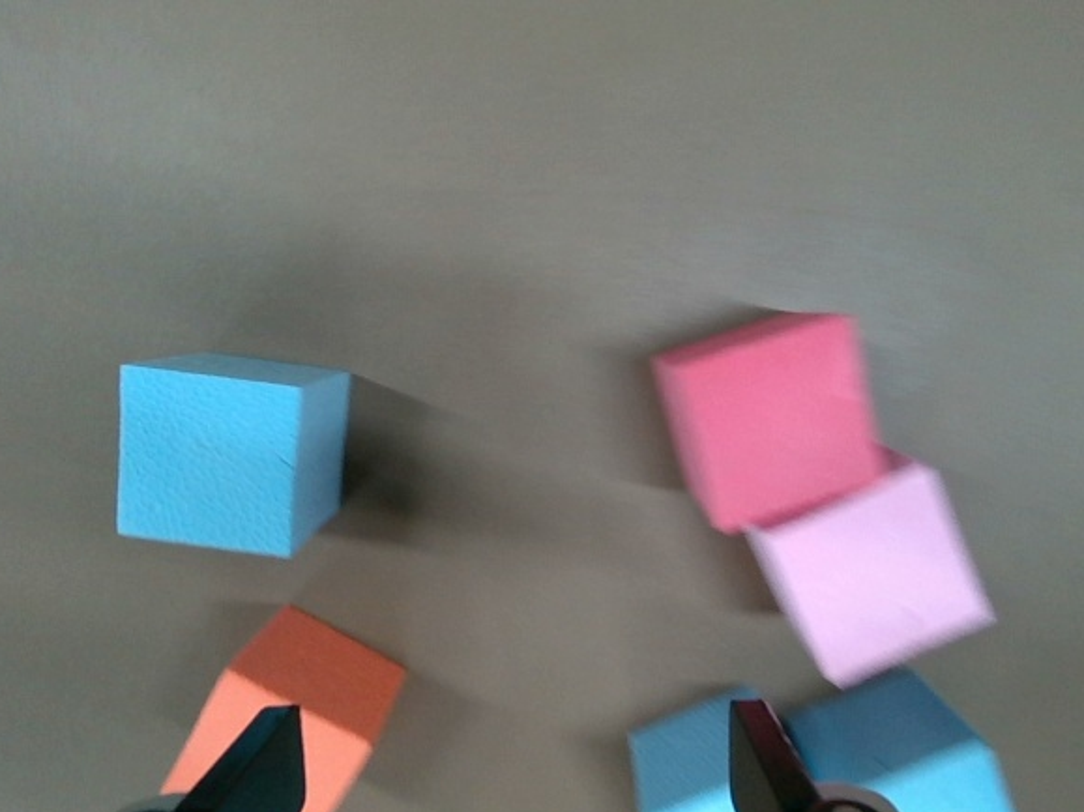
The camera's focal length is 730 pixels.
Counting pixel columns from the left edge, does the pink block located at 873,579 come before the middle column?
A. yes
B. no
B

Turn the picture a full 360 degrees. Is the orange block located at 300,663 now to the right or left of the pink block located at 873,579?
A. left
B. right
A

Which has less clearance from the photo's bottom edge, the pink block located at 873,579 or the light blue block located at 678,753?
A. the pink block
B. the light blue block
B

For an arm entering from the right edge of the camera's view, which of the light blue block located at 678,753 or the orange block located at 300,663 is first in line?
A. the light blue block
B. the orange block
A

